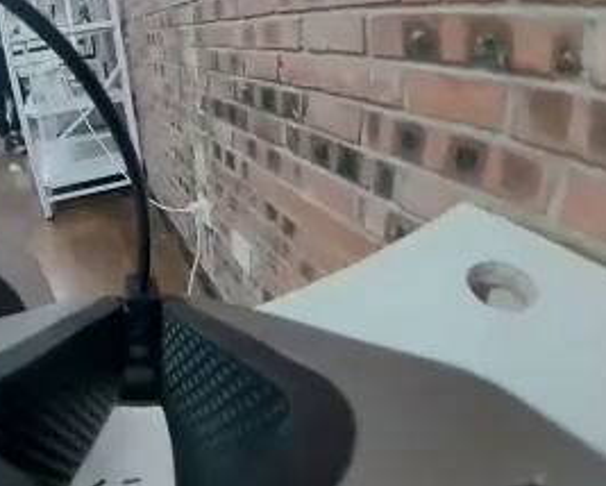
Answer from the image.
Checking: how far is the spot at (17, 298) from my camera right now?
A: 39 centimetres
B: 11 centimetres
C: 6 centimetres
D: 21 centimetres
B: 11 centimetres

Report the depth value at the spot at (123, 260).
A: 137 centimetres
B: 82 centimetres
A: 137 centimetres

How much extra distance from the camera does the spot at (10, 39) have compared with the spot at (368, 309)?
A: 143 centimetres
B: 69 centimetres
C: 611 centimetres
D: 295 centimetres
B: 69 centimetres

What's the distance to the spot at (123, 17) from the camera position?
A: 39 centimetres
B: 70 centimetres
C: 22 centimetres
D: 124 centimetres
D: 124 centimetres

